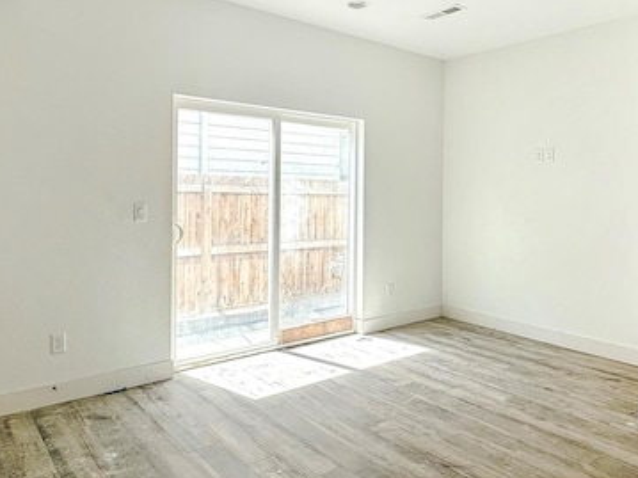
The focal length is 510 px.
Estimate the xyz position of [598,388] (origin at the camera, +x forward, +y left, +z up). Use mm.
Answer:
(3668, -2036, -1090)

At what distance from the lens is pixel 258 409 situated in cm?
330

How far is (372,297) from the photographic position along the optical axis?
5180mm

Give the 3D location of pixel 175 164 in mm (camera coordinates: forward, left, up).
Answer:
(3824, 1072, 555)

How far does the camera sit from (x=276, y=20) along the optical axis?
4313mm

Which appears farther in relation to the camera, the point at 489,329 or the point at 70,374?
the point at 489,329

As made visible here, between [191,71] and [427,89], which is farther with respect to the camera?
[427,89]

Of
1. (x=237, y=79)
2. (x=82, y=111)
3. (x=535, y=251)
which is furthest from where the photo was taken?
(x=535, y=251)

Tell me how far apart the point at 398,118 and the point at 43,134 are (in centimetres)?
336

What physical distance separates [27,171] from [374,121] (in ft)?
10.2

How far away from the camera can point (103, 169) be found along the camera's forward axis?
138 inches

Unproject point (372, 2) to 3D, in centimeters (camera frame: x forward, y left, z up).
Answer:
(401, -42, 185)

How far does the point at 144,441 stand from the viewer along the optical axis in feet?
9.34

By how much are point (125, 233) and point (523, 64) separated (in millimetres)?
3977

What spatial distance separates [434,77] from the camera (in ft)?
18.6

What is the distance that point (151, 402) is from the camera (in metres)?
3.39

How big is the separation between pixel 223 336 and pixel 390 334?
68.2 inches

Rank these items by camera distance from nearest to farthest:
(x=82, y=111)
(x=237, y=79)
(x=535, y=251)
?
(x=82, y=111) → (x=237, y=79) → (x=535, y=251)

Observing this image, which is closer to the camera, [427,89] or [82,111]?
[82,111]

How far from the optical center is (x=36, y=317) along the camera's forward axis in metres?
3.28

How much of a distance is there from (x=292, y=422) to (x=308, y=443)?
290 mm

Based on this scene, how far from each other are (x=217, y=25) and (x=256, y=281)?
6.88 feet

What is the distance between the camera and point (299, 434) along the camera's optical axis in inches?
116
